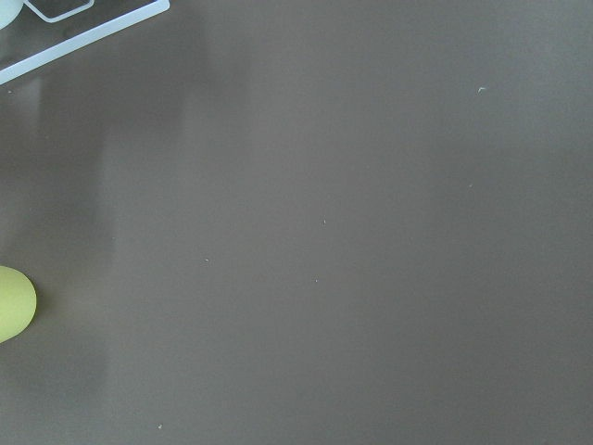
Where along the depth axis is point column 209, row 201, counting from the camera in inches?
14.1 inches

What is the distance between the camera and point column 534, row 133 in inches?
14.4 inches

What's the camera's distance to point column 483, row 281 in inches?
13.9 inches

